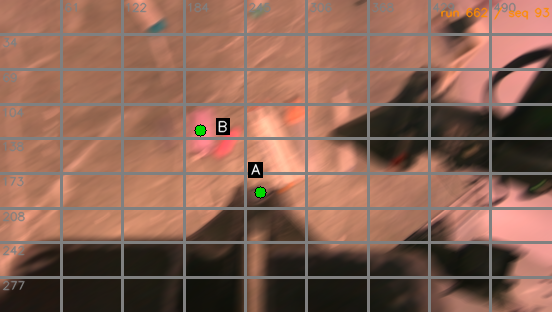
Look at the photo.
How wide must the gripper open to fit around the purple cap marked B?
Probably around 25 mm.
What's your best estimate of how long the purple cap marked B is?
Probably 42 mm.
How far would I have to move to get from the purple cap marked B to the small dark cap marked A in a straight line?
About 165 mm apart.
